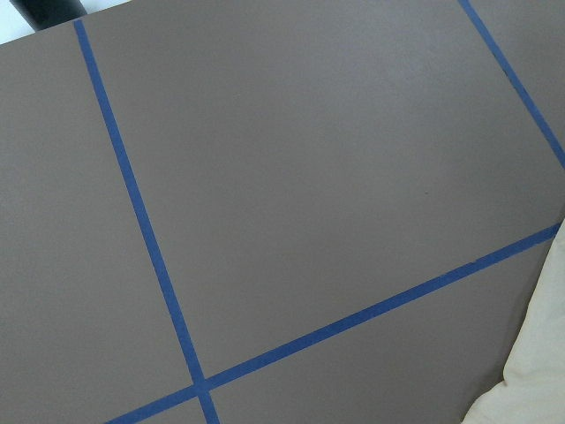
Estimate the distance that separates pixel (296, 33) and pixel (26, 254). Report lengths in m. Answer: approximately 0.346 metres
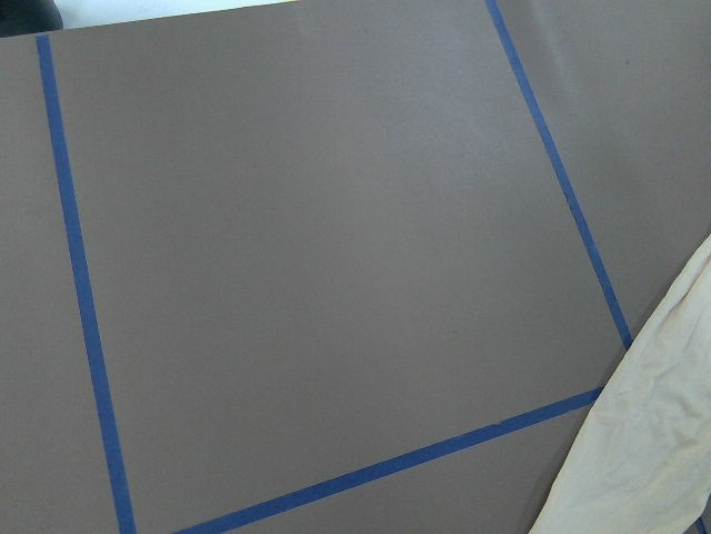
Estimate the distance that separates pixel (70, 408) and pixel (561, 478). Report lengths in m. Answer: approximately 0.354 metres
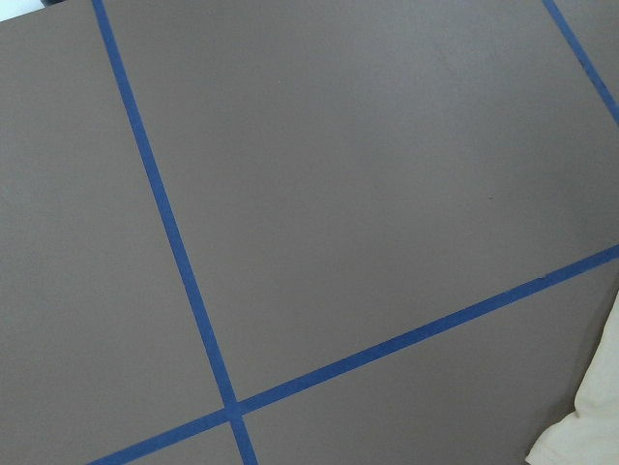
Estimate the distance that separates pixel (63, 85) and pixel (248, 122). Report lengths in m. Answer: approximately 0.169 metres
